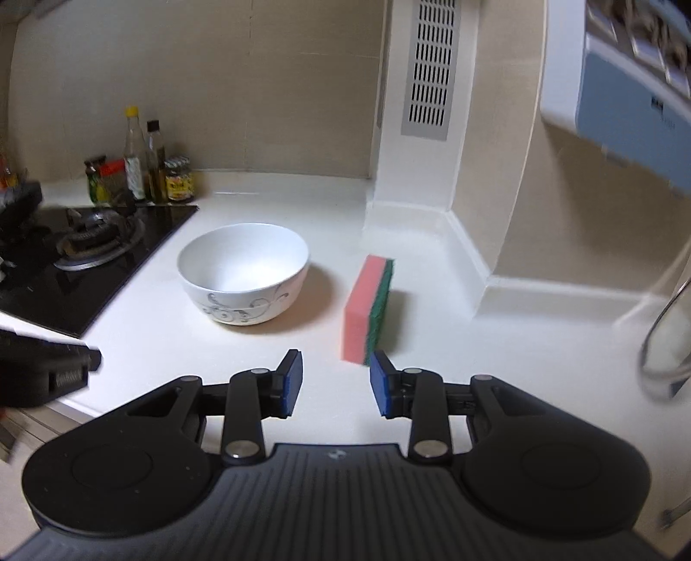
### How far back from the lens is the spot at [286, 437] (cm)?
roughly 25.2 cm

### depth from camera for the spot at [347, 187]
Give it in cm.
roughly 69.6 cm

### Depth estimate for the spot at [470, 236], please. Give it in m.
roughly 0.465 m

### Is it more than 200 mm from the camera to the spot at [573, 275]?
yes

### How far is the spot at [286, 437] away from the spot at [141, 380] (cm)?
roughly 16.3 cm

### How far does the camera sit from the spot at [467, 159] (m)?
roughly 0.481 m

